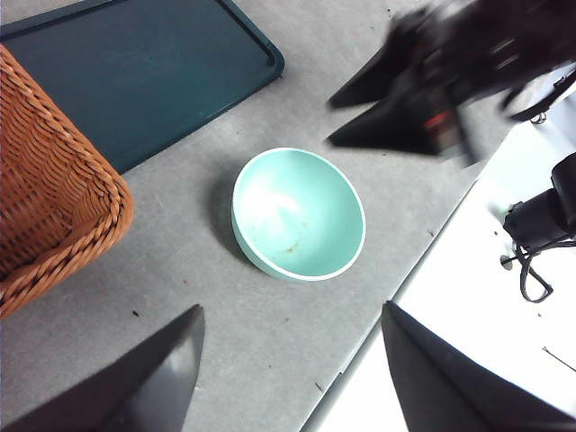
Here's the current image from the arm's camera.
Q: Straight-line distance, the spot at (434, 95) to the basket at pixel (45, 207)? No need to be exact.
A: 282 mm
Q: I'm trying to figure out if the spot at (208, 274) or the spot at (247, 113) is closer to the camera. Which?
A: the spot at (208, 274)
Q: What's the distance to the basket at pixel (45, 207) from the camera position? No need to be exact.
A: 303 mm
Q: Compare the depth of the spot at (310, 88) and the spot at (497, 91); which is closer to the camera?
A: the spot at (497, 91)
